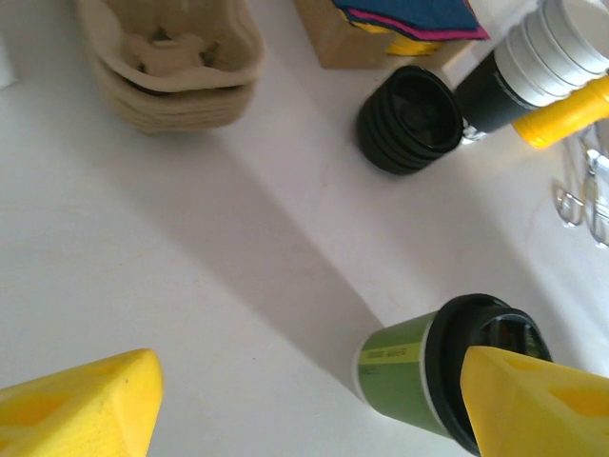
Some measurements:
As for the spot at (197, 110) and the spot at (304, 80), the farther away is the spot at (304, 80).
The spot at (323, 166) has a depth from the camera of 349 mm.
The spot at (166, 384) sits 238 mm from the camera.
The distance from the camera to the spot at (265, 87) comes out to 350 mm.
